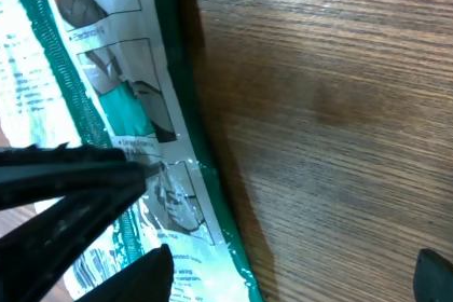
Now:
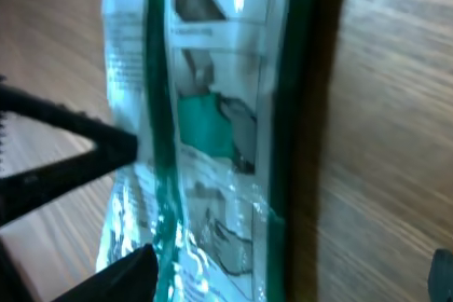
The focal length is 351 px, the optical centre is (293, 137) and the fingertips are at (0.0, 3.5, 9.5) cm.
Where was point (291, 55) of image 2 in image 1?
[170, 31]
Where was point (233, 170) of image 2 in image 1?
[159, 142]
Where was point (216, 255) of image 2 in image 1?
[173, 222]
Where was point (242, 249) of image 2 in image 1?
[192, 206]
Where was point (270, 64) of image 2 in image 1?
[156, 43]
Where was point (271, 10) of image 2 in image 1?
out of view
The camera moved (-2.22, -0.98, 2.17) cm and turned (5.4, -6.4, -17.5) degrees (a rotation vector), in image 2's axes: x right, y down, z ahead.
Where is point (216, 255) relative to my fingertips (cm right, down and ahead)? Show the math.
In image 1: (173, 222)
Lens distortion: small
With the camera's turn undone = (173, 222) rotated by (-5.4, 6.4, 17.5) degrees = (188, 220)
Shift in y = 220 - 255 = -35 px
Pixels from centre = 220 - 137 = 83 px
Depth = (focal length * move down - pixels from centre * move ahead) / shift = (351 * (-0.98) - 83 * 2.17) / (-35) = (-343.98 - 180.11) / (-35) = -524.09 / (-35) = 15.0 cm
Right of the camera = (x - centre x) * depth / focal length = (216 - 293) * 15.0 / 351 = -3.3 cm
Down from the camera = (y - centre y) * depth / focal length = (255 - 137) * 15.0 / 351 = 5.0 cm
From the fingertips = (right, down, depth) - fingertips = (-3.3, 5.0, 15.0) - (0.0, 3.5, 9.5) = (-3.3, 1.5, 5.5) cm
Between the fingers? no
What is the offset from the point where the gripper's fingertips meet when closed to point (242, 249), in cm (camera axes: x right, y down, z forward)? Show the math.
In image 1: (192, 206)
Lens distortion: small
With the camera's turn undone = (192, 206) rotated by (-5.4, 6.4, 17.5) degrees = (211, 210)
Shift in y = 210 - 249 = -39 px
Pixels from centre = 210 - 137 = 73 px
Depth = (focal length * move down - pixels from centre * move ahead) / shift = (351 * (-0.98) - 73 * 2.17) / (-39) = (-343.98 - 158.41) / (-39) = -502.39 / (-39) = 12.9 cm
Right of the camera = (x - centre x) * depth / focal length = (242 - 293) * 12.9 / 351 = -1.9 cm
Down from the camera = (y - centre y) * depth / focal length = (249 - 137) * 12.9 / 351 = 4.1 cm
From the fingertips = (right, down, depth) - fingertips = (-1.9, 4.1, 12.9) - (0.0, 3.5, 9.5) = (-1.9, 0.6, 3.4) cm
Between the fingers? no
